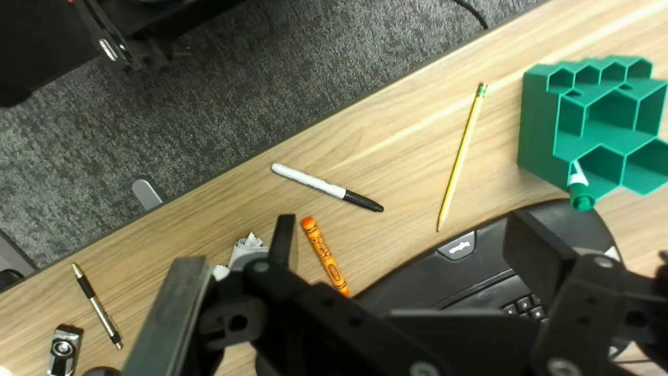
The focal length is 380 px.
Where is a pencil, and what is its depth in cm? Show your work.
Location: (481, 86)
Edge pixels: (437, 231), (483, 83)
Size in the image = √((483 - 437)² + (231 - 83)²) = 155 px
Physical size ≈ 17.4 cm
Distance = focal length × physical size / size in the image = 380 × 17.4 / 155 = 42.7 cm
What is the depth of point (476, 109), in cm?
41.4
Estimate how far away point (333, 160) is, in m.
0.43
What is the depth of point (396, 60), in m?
1.11
